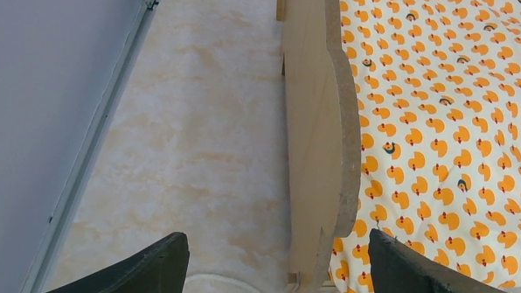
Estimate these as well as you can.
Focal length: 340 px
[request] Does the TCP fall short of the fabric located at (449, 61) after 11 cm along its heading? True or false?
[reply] true
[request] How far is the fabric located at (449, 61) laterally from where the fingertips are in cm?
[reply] right: 18.2 cm
